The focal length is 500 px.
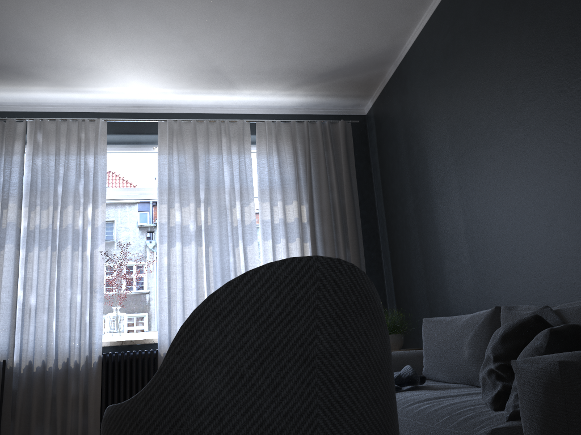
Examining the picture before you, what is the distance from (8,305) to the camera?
403 centimetres

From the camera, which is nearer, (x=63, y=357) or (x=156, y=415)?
(x=156, y=415)

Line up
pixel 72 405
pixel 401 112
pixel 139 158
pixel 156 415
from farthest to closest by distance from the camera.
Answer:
1. pixel 139 158
2. pixel 401 112
3. pixel 72 405
4. pixel 156 415

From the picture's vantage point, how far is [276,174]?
465 cm

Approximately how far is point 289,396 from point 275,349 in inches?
3.2

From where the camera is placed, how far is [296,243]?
14.8 ft

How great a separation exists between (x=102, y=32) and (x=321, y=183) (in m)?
2.19

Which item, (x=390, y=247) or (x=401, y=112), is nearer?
(x=401, y=112)

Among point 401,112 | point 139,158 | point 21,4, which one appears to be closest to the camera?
point 21,4

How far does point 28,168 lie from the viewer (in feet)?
14.1

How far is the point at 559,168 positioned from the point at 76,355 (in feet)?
11.8

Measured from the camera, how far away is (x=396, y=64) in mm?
4300

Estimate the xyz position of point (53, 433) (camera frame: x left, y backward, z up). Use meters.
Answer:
(1.81, -3.83, -1.58)

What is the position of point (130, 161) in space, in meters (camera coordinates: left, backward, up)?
(1.54, -4.86, 0.62)

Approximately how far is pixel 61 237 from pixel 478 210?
3233 millimetres

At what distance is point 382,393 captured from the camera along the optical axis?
97 cm

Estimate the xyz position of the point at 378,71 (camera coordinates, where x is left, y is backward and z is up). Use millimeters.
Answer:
(-776, -4454, 1365)

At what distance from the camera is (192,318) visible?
2.85 ft

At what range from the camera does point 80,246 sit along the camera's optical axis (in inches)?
165

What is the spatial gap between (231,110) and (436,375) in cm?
318

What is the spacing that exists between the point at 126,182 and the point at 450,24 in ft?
10.3

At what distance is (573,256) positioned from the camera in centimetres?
231
